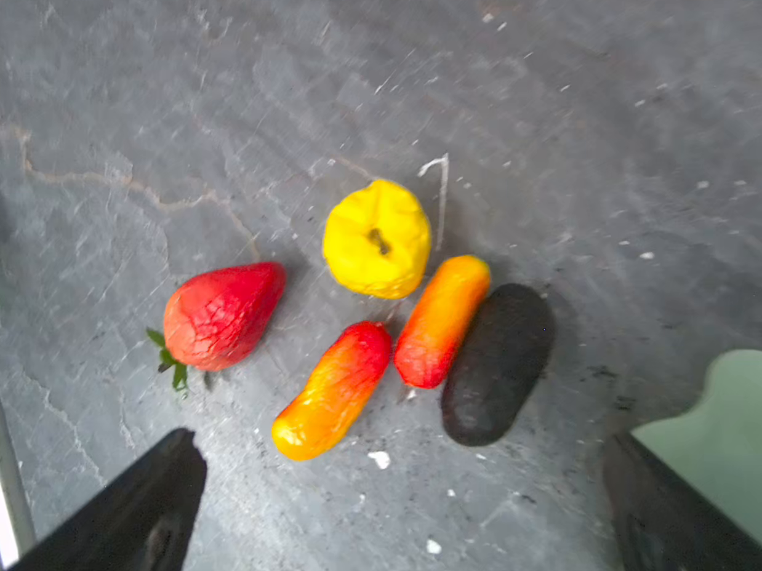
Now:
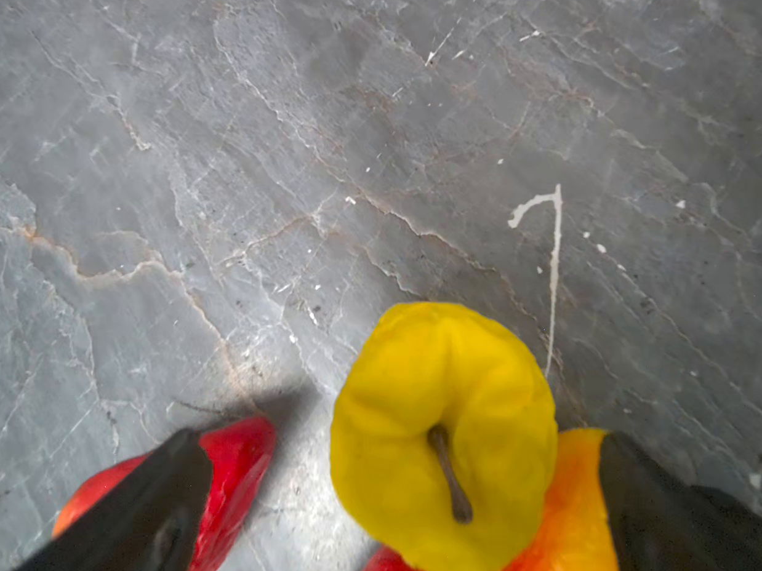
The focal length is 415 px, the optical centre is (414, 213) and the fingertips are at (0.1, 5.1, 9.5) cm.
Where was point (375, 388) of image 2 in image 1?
[345, 214]
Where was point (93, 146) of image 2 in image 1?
[173, 131]
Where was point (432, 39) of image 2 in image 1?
[379, 80]
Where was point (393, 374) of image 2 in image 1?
[353, 208]
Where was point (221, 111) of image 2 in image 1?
[256, 113]
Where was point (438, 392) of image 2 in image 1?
[375, 215]
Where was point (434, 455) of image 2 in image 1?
[372, 240]
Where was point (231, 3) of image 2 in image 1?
[264, 56]
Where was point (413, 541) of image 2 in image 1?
[363, 266]
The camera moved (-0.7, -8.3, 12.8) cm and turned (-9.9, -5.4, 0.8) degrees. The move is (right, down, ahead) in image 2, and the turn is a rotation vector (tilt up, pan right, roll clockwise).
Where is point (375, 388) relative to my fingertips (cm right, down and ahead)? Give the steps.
Same point in image 1: (345, 214)
Lens distortion: small
With the camera's turn undone = (345, 214) rotated by (9.9, 5.4, -0.8) degrees = (384, 143)
Shift in y = 143 - 388 = -245 px
Pixels from centre = 143 - 213 = -70 px
Depth = (focal length * move down - pixels from centre * move ahead) / shift = (415 * (-8.3) - (-70) * 12.8) / (-245) = (-3444.5 - (-896)) / (-245) = -2548.5 / (-245) = 10.4 cm
Right of the camera: about -1.0 cm
Down from the camera: about 4.1 cm
From the fingertips = (right, down, depth) - fingertips = (-1.0, 4.1, 10.4) - (0.1, 5.1, 9.5) = (-1.1, -1.0, 0.9) cm
Is that point where the fingertips would close? maybe
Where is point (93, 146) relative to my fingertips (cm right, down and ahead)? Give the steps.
Same point in image 1: (173, 131)
Lens distortion: small
With the camera's turn undone = (173, 131) rotated by (9.9, 5.4, -0.8) degrees = (211, 62)
Shift in x = 211 - 93 = 118 px
Pixels from centre = 211 - 414 = -203 px
Depth = (focal length * move right - pixels from centre * move ahead) / shift = (415 * (-0.7) - (-203) * 12.8) / 118 = (-290.5 - (-2598.4)) / 118 = 2307.9 / 118 = 19.6 cm
Right of the camera: about -15.2 cm
Down from the camera: about -2.9 cm
From the fingertips = (right, down, depth) - fingertips = (-15.2, -2.9, 19.6) - (0.1, 5.1, 9.5) = (-15.3, -8.0, 10.1) cm
Is that point where the fingertips would close? no
